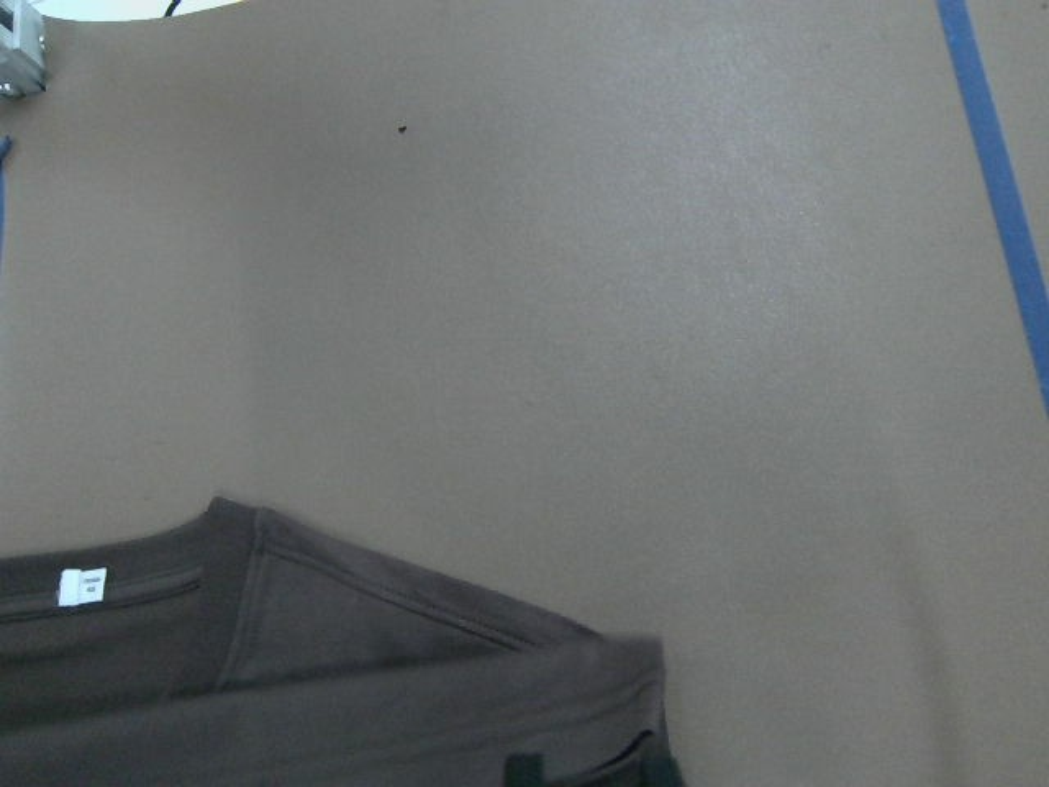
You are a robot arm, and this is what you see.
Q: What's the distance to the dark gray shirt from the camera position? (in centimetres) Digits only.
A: 26.9
